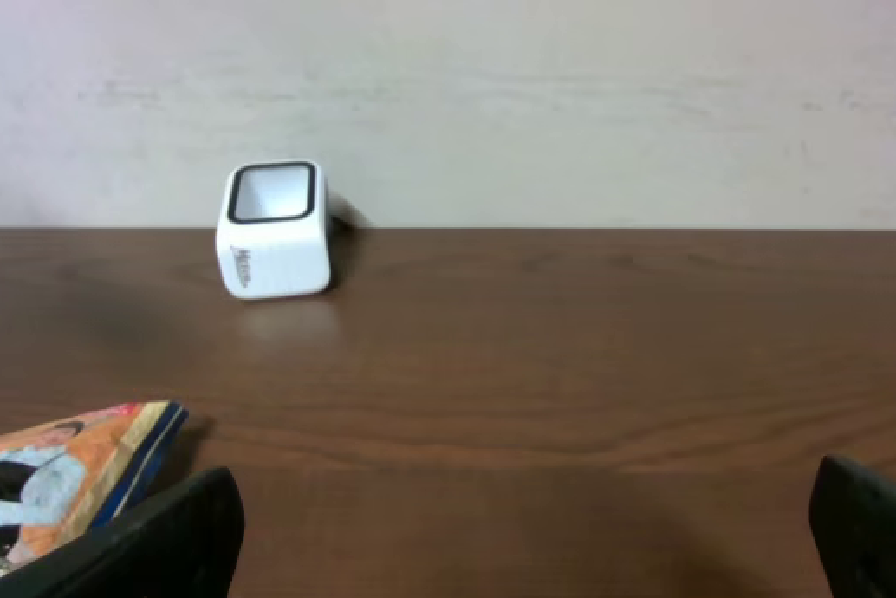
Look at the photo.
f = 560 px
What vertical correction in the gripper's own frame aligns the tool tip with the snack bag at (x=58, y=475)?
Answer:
Down: 9.8 centimeters.
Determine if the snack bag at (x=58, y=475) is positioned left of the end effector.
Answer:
Yep.
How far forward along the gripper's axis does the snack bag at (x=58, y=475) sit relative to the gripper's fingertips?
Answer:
Approximately 12.0 centimeters.
